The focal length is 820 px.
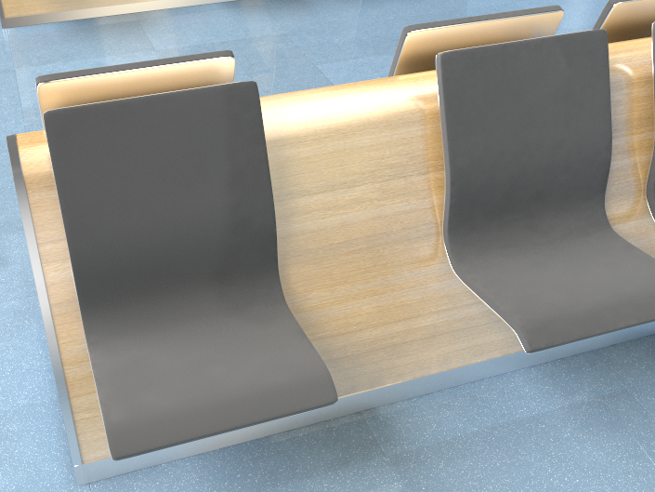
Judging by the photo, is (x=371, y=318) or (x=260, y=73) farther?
(x=260, y=73)

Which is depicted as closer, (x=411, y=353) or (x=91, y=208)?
(x=91, y=208)

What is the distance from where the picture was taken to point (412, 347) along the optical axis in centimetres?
229

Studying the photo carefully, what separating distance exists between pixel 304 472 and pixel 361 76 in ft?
8.18

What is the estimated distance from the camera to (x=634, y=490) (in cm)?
209

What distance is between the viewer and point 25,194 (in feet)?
6.01

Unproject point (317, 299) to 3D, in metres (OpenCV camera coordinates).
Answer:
(-0.03, 0.14, 2.16)

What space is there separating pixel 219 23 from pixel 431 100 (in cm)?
288

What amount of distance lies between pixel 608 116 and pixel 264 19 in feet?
9.63

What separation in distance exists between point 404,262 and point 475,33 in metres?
0.66

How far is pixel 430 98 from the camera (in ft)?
7.05

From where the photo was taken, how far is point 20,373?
7.73 feet

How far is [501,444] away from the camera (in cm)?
220

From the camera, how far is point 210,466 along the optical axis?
2.10m

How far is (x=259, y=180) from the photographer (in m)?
1.95

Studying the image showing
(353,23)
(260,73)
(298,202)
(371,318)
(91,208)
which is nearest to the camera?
(91,208)

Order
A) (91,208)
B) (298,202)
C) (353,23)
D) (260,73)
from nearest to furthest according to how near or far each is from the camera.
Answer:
1. (91,208)
2. (298,202)
3. (260,73)
4. (353,23)

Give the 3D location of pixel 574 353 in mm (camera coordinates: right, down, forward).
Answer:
(727, 317, 2488)

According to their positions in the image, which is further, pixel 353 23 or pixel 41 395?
pixel 353 23

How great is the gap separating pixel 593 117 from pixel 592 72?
0.39 ft

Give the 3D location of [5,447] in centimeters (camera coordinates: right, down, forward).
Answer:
(-85, 53, 213)

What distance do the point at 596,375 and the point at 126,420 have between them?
4.58ft

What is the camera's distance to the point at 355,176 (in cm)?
211
